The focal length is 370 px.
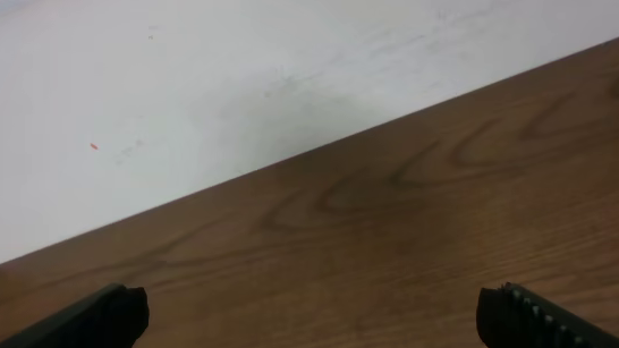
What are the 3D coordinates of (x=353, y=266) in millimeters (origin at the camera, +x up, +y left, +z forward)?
(-123, -58, 487)

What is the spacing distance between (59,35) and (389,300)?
46.7cm

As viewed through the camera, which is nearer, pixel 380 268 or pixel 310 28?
pixel 310 28

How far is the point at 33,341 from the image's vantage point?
0.064 meters

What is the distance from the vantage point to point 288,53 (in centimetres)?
44.8

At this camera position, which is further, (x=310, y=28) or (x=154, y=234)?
(x=154, y=234)

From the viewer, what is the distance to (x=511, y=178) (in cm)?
48.8

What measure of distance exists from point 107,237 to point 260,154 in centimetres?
30.7

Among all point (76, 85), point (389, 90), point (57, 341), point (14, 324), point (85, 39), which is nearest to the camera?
point (57, 341)

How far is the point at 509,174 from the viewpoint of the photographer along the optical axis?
49.1cm

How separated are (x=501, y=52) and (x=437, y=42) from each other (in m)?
0.117

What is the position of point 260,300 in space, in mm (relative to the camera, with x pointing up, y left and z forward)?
(-172, 66, 499)

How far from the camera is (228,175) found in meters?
0.609

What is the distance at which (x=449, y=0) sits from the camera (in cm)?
43.8

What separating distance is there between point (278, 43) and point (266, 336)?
36.4 centimetres

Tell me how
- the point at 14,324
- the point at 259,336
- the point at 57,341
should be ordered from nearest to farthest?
the point at 57,341 → the point at 259,336 → the point at 14,324

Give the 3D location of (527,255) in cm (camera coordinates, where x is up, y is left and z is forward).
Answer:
(-9.8, -26.1, 43.3)

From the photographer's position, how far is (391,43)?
0.469 m

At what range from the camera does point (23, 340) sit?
6.4 cm

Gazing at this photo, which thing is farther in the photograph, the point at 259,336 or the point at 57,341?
the point at 259,336

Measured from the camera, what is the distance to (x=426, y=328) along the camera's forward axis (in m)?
0.425

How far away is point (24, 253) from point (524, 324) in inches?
32.12

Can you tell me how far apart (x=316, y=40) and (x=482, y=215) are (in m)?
0.306
